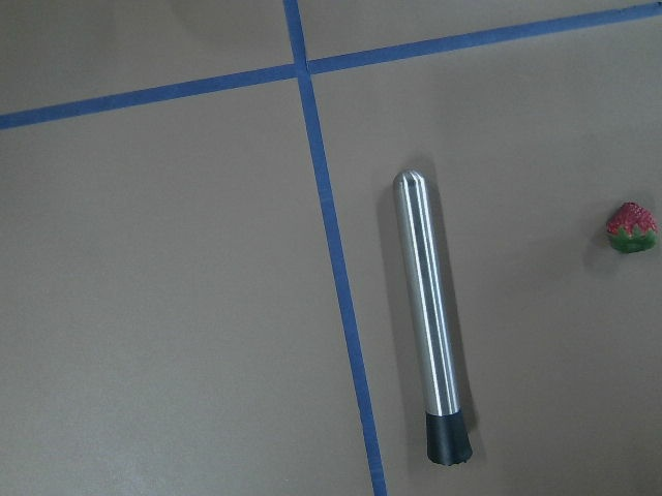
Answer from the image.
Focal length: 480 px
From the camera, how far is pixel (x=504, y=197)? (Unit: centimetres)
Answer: 35.1 cm
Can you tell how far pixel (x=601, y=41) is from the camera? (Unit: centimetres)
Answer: 34.6 cm
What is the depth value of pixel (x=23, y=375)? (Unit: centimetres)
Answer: 34.5 cm
